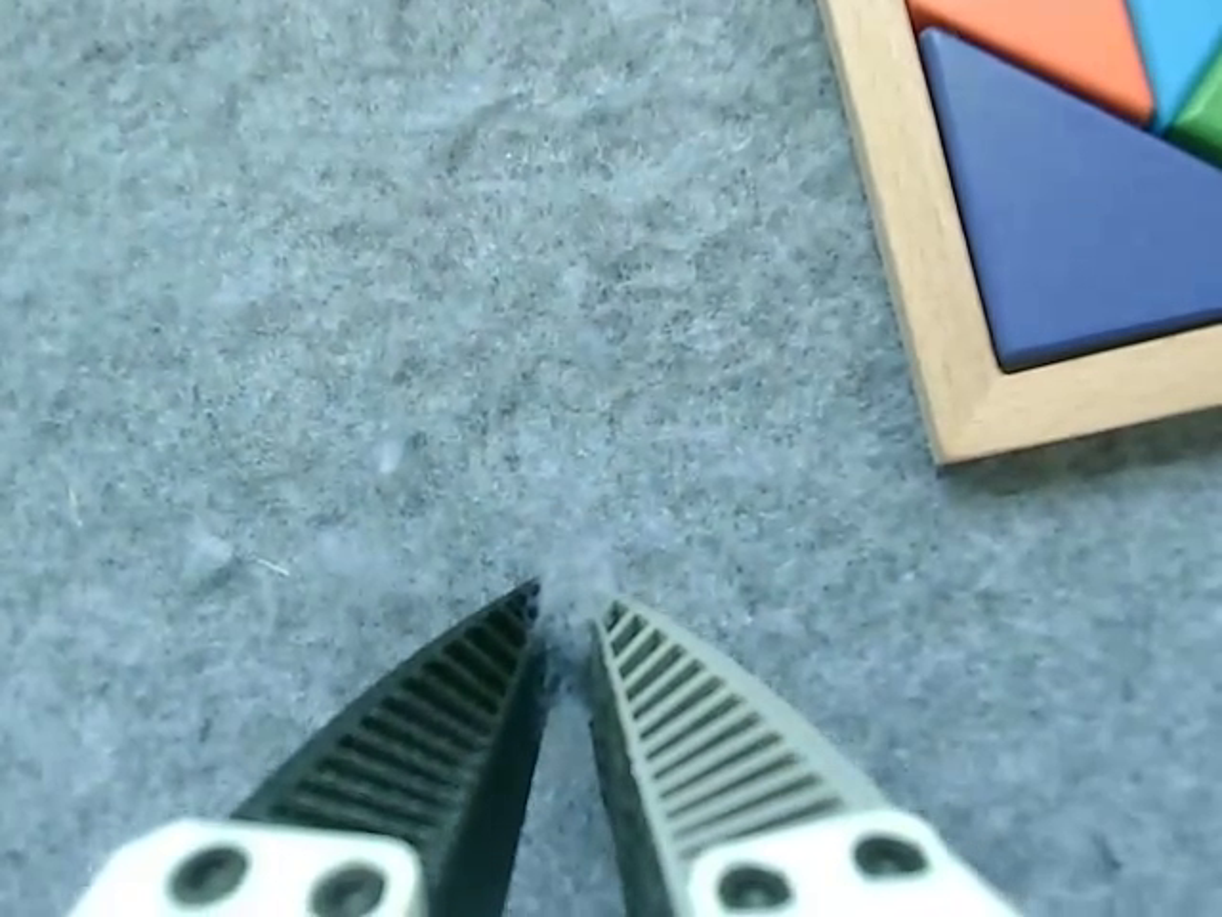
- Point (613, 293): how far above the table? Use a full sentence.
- Relative to the table, the height of point (613, 293) is 0.0 centimetres.
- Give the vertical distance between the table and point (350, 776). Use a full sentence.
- Point (350, 776) is 4.5 centimetres above the table.
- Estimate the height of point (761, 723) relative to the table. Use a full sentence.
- Measured up from the table, point (761, 723) is at 3.1 centimetres.
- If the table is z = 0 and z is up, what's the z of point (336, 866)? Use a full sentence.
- Relative to the table, the height of point (336, 866) is 6.1 centimetres.
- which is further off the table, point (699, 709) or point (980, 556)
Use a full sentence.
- The one that's higher is point (699, 709).
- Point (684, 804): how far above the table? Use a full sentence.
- Point (684, 804) is 4.2 centimetres above the table.
